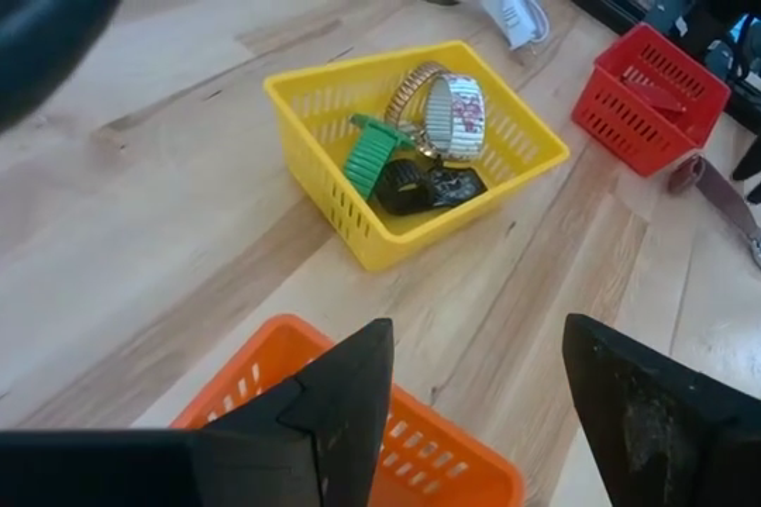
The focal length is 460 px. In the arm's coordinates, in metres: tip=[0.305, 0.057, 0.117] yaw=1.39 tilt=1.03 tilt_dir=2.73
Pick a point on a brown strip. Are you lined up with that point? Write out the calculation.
Brown strip: at (103, 402)
Spot straight below the gripper: (365, 459)
Offset right in the picture ~ -0.109 m
Offset up in the picture ~ 0.011 m
Picture right, in the arm's axes = (cos(yaw), sin(yaw)) = (cos(1.39), sin(1.39)) = (0.180, 0.984)
Picture up, in the arm's axes = (-sin(yaw), cos(yaw)) = (-0.984, 0.180)
Move = offset right * picture right + offset up * picture up = -0.109 * (0.180, 0.984) + 0.011 * (-0.984, 0.180) = (-0.030, -0.105) m
Goal = tip + move = (0.305, 0.057) + (-0.030, -0.105) = (0.275, -0.048) m
Length of the move = sqrt((-0.030)**2 + (-0.105)**2) = 0.109 m
Lined up (within 0.02 m)? 0.109 >= 0.02, so no
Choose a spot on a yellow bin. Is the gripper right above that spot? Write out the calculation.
Yellow bin: at (319, 93)
Spot straight below the gripper: (365, 459)
Offset right in the picture ~ -0.057 m
Offset up in the picture ~ 0.176 m
Picture right, in the arm's axes = (cos(yaw), sin(yaw)) = (cos(1.39), sin(1.39)) = (0.180, 0.984)
Picture up, in the arm's axes = (-sin(yaw), cos(yaw)) = (-0.984, 0.180)
Move = offset right * picture right + offset up * picture up = -0.057 * (0.180, 0.984) + 0.176 * (-0.984, 0.180) = (-0.183, -0.024) m
Goal = tip + move = (0.305, 0.057) + (-0.183, -0.024) = (0.122, 0.033) m
Length of the move = sqrt((-0.183)**2 + (-0.024)**2) = 0.185 m
Lined up (within 0.02 m)? 0.185 >= 0.02, so no
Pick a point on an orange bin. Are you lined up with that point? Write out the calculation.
Orange bin: at (441, 471)
Spot straight below the gripper: (365, 459)
Offset right in the picture ~ 0.024 m
Offset up in the picture ~ -0.011 m
Picture right, in the arm's axes = (cos(yaw), sin(yaw)) = (cos(1.39), sin(1.39)) = (0.180, 0.984)
Picture up, in the arm's axes = (-sin(yaw), cos(yaw)) = (-0.984, 0.180)
Move = offset right * picture right + offset up * picture up = 0.024 * (0.180, 0.984) + (-0.011) * (-0.984, 0.180) = (0.015, 0.022) m
Goal = tip + move = (0.305, 0.057) + (0.015, 0.022) = (0.320, 0.079) m
Length of the move = sqrt(0.015**2 + 0.022**2) = 0.027 m
Lined up (within 0.02 m)? 0.027 >= 0.02, so no
